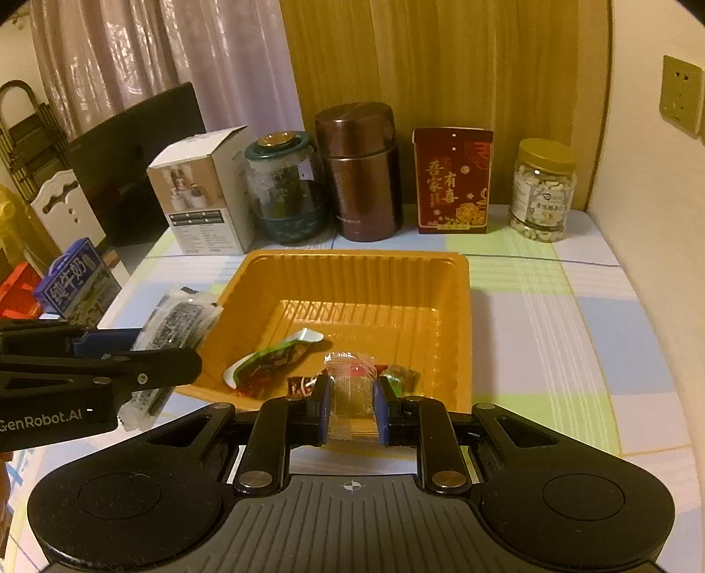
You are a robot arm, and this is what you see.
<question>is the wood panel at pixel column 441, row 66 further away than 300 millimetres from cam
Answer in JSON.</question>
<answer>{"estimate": true}</answer>
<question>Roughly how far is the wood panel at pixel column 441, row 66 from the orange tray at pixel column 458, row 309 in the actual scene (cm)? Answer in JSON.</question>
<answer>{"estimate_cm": 36.0}</answer>
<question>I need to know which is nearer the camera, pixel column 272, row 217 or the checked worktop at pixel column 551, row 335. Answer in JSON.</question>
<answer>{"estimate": "checked worktop at pixel column 551, row 335"}</answer>
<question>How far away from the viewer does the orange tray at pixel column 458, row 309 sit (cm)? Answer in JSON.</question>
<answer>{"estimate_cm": 30.1}</answer>
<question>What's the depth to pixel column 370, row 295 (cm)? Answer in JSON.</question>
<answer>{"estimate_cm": 39.9}</answer>
